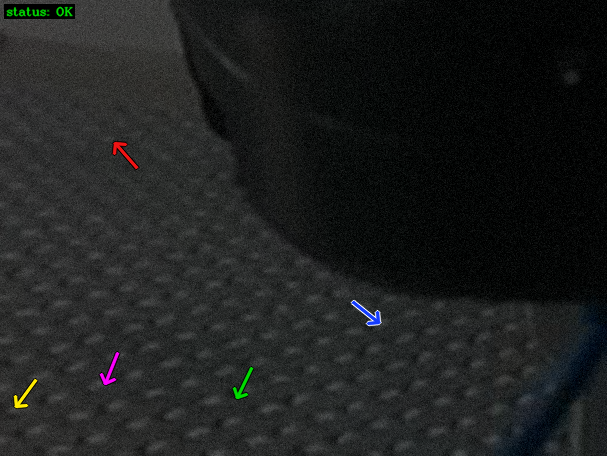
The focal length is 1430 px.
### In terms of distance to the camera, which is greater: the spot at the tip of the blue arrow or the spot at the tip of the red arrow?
the spot at the tip of the red arrow

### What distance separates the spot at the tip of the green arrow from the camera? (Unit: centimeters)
about 51.7 cm

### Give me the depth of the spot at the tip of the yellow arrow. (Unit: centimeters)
about 50.4 cm

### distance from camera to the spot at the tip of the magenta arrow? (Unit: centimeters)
about 51.9 cm

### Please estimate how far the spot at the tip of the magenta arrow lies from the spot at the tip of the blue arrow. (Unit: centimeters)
about 11.0 cm

